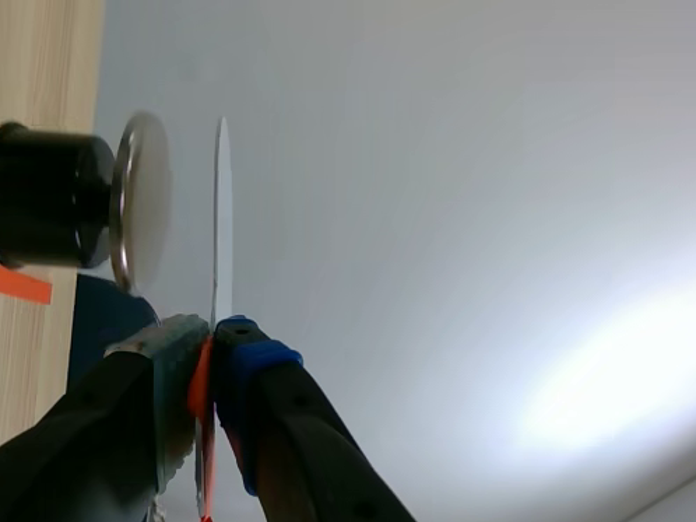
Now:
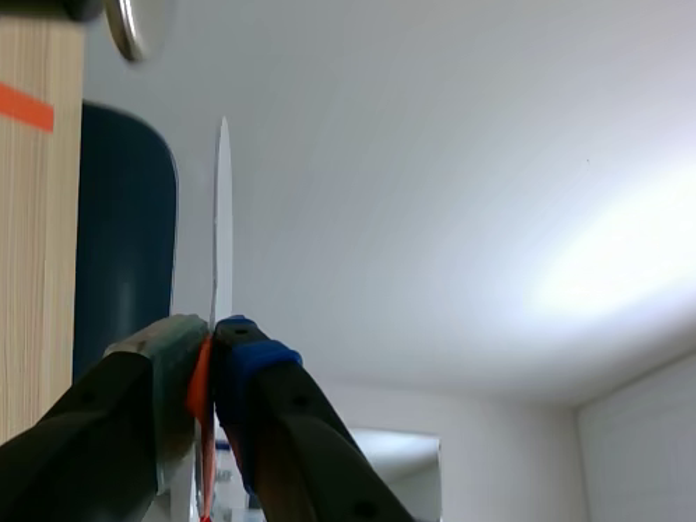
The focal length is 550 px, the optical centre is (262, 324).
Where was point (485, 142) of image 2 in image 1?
[449, 291]
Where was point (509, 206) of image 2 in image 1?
[479, 348]
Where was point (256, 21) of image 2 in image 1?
[234, 196]
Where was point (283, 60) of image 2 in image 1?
[259, 227]
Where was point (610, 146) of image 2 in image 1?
[562, 291]
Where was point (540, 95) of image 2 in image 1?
[492, 251]
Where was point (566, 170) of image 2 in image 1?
[527, 313]
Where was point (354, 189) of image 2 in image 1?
[331, 337]
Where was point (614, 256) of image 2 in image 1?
[586, 391]
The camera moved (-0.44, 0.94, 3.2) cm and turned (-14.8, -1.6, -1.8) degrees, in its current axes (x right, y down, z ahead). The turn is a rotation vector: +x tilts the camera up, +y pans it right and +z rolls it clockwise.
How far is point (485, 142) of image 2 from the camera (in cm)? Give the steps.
Same point in image 1: (449, 291)
Lens distortion: small
Corrected for the turn = (449, 291) rotated by (14.8, 1.6, 1.8) degrees = (480, 148)
Parallax in y = 148 − 142 = 6 px, too small to triangulate
Depth by eye ≈ 120.8 cm
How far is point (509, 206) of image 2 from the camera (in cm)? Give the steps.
Same point in image 1: (479, 348)
Lens distortion: small
Corrected for the turn = (479, 348) rotated by (14.8, 1.6, 1.8) degrees = (503, 211)
Parallax in x = 503 − 509 = -6 px, too small to triangulate
Depth by eye ≈ 138.7 cm
